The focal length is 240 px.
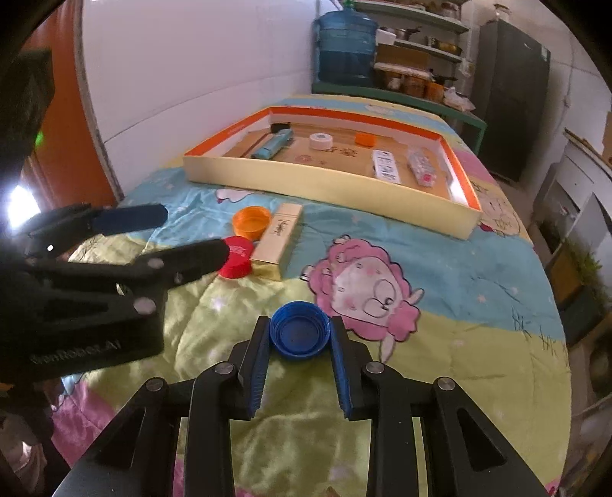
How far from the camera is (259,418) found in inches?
3.78

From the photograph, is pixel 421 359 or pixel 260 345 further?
pixel 421 359

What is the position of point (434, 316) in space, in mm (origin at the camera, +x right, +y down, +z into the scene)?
(84, 35, 130)

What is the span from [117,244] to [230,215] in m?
0.12

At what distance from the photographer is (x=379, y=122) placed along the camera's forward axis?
31.7cm

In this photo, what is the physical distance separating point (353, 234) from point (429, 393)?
0.13 metres

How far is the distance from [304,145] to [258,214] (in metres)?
0.16

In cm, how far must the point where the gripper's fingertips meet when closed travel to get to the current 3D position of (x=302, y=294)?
2.2

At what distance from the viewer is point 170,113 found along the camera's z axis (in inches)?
10.48

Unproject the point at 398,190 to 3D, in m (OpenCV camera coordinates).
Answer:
(0.076, -0.056, 0.168)

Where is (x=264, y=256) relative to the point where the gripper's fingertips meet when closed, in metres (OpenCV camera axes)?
(-0.024, -0.040, 0.014)

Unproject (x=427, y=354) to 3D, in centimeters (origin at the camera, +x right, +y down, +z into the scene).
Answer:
(7.2, 5.3, 11.5)

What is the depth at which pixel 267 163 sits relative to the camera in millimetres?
190

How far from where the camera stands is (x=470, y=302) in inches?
5.32

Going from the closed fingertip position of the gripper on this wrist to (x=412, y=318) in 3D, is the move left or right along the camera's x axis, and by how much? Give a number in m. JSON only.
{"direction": "right", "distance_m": 0.066}

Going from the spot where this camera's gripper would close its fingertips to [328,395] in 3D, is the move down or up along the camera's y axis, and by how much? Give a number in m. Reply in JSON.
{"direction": "down", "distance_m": 0.030}

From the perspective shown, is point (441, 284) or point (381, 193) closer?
point (441, 284)

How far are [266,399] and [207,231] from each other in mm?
137

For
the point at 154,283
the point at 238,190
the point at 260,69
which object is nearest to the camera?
the point at 154,283

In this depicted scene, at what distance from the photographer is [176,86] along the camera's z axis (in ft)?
0.82

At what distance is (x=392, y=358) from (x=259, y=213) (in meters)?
0.14

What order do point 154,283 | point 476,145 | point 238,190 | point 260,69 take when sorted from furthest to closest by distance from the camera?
point 476,145, point 260,69, point 238,190, point 154,283

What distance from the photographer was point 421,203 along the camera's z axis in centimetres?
16.9

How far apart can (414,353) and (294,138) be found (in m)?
0.30

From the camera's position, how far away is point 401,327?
0.13 meters

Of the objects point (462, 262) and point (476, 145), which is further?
point (476, 145)

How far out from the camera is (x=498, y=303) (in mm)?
133
